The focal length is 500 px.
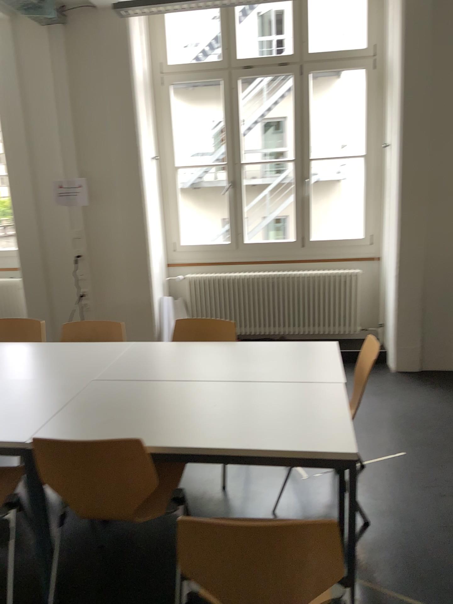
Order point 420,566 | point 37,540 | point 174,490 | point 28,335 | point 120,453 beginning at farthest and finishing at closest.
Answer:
point 28,335, point 37,540, point 420,566, point 174,490, point 120,453

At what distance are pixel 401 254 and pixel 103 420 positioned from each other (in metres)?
2.93

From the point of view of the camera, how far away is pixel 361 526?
2.29 metres

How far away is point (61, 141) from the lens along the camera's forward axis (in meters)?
4.25

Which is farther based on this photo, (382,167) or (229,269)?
(229,269)

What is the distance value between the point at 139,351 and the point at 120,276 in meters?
1.79

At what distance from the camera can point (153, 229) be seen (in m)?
4.48

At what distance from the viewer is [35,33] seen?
4.09m

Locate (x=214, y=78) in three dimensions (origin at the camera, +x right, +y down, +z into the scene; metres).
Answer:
(-0.10, -1.95, 4.51)

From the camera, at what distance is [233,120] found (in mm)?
4551

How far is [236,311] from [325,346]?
2.17 meters

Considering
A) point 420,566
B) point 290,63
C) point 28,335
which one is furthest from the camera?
point 290,63

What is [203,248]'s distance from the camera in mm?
4875

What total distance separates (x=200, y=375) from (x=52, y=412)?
0.71 metres

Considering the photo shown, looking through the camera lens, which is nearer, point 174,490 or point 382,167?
point 174,490

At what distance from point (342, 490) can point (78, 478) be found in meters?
0.95

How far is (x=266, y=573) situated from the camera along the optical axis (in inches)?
52.5

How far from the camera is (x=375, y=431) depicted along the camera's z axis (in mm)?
3229

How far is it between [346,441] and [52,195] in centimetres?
353

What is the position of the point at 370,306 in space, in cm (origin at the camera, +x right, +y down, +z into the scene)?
(138, 11, 478)

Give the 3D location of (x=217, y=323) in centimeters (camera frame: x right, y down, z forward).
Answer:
(-5, 17, 314)

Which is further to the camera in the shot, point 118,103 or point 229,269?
point 229,269

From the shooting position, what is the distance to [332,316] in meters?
4.69
